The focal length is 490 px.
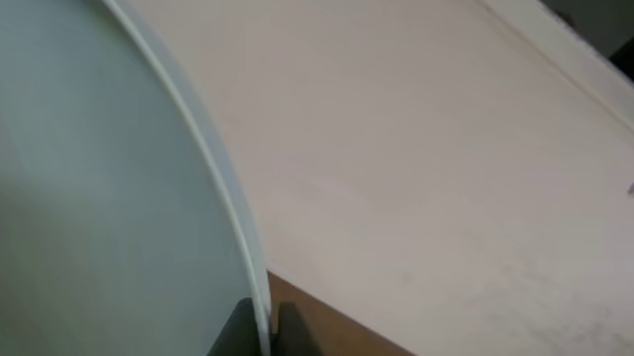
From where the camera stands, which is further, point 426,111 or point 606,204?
point 606,204

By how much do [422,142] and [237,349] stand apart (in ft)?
1.433

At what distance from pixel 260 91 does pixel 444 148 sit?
0.622ft

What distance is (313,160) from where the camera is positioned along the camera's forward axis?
50.4 cm

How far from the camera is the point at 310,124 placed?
1.569ft

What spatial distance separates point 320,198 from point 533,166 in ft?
0.701

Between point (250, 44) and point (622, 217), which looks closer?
point (250, 44)

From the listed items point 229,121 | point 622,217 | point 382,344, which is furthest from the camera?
point 382,344

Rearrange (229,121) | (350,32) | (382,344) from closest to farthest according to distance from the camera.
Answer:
(350,32)
(229,121)
(382,344)

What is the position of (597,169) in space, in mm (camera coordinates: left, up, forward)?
(-272, 9, 503)

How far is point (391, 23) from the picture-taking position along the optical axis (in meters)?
0.417

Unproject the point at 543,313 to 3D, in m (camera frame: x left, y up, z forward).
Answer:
(-0.275, -0.164, 0.635)

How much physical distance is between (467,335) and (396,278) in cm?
14.1

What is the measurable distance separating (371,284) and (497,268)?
0.145 m

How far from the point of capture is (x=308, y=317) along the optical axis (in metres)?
0.593

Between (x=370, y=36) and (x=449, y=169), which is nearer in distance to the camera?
(x=370, y=36)

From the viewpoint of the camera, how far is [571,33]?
0.420 metres

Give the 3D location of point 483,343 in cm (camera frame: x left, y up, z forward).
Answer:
(-21.5, -21.4, 67.2)

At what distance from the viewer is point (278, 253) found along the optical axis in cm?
58.2

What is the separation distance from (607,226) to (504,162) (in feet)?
0.476

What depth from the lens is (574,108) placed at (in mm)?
463

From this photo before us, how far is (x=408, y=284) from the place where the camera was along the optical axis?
61.0cm

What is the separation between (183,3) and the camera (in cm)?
40.7
